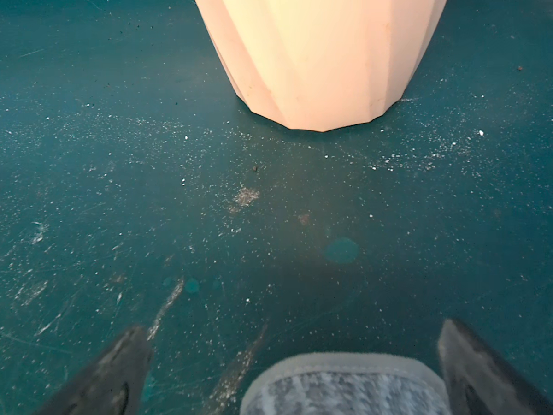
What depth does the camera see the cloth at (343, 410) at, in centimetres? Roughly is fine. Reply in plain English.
In camera coordinates, the cloth at (343, 410) has a depth of 12 centimetres.
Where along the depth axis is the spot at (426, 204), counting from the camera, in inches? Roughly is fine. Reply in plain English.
The spot at (426, 204) sits 8 inches from the camera.
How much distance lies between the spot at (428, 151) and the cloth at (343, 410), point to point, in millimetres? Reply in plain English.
Measured in 3D, the distance from the spot at (428, 151) to the cloth at (343, 410) is 159 millimetres.
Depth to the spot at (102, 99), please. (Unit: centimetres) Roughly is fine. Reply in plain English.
The spot at (102, 99) sits 27 centimetres from the camera.
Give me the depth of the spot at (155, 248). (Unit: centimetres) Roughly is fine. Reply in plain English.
The estimated depth of the spot at (155, 248) from the camera is 19 centimetres.
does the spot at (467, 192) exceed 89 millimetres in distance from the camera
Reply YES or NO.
YES
